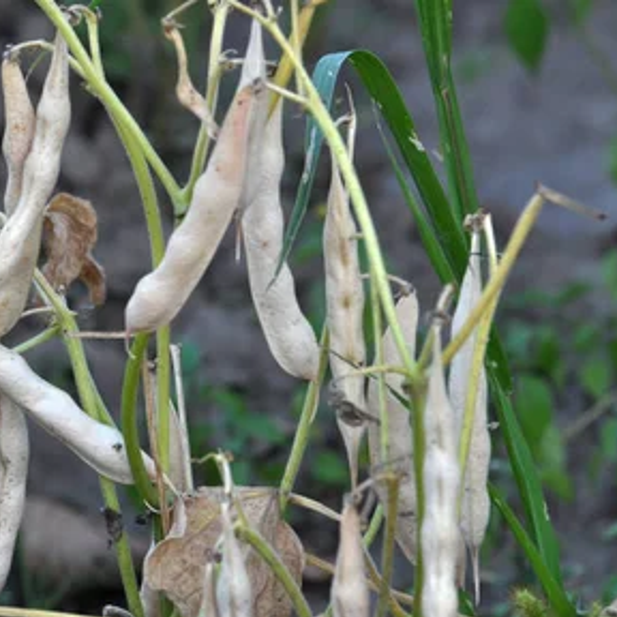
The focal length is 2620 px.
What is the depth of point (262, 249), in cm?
78.6
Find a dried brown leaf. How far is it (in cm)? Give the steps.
Position in the image: (202, 551)
Endpoints: (153, 549), (305, 560)
Apparent size = √((305 - 153)² + (560 - 549)²) = 152 px
Real size ≈ 4.6 cm
Depth = focal length × real size / apparent size = 2620 × 4.6 / 152 = 79.3 cm
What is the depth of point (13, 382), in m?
0.802
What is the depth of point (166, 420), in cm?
80.9
